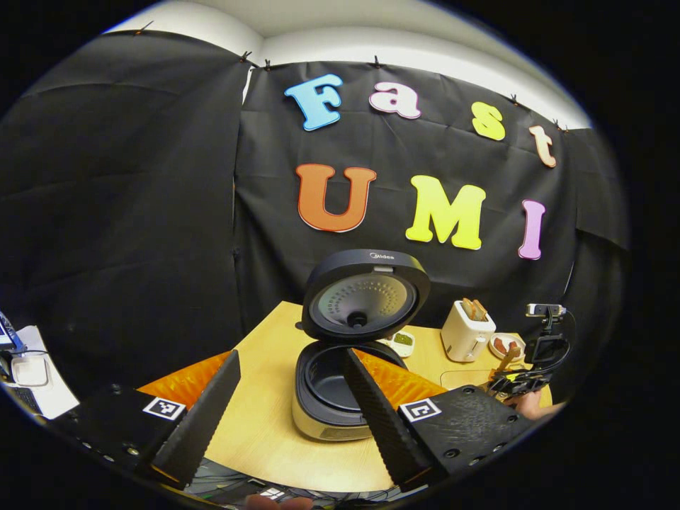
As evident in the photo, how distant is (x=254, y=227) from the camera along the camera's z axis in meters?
0.91

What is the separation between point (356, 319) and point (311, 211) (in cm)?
59.2

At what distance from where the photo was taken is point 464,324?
0.57 meters

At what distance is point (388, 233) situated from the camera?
34.47 inches

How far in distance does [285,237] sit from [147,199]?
0.56m

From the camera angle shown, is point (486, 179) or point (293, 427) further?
point (486, 179)

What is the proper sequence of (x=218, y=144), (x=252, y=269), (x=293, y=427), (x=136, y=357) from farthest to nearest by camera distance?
(x=252, y=269) → (x=218, y=144) → (x=136, y=357) → (x=293, y=427)

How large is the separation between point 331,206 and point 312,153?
267 mm

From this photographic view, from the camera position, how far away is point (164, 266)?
0.59 meters

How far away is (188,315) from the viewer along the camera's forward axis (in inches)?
27.72

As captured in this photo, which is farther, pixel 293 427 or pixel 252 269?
pixel 252 269

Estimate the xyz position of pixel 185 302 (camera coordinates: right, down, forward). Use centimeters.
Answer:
(-57.3, 20.5, 68.6)

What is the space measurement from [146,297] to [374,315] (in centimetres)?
70.2

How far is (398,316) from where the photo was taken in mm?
428

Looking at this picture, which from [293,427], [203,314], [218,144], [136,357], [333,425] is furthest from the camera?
[203,314]

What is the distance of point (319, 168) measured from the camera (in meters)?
0.85

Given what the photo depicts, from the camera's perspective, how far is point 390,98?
2.375 ft

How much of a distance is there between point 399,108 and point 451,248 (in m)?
0.68

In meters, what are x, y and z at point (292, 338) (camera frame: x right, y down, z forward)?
(-0.138, 0.288, 0.633)

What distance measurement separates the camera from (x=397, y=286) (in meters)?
0.37

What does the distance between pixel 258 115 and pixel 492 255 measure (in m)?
1.23

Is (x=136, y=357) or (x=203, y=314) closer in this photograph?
(x=136, y=357)

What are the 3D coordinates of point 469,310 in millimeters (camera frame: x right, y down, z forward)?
(414, 191, 610)
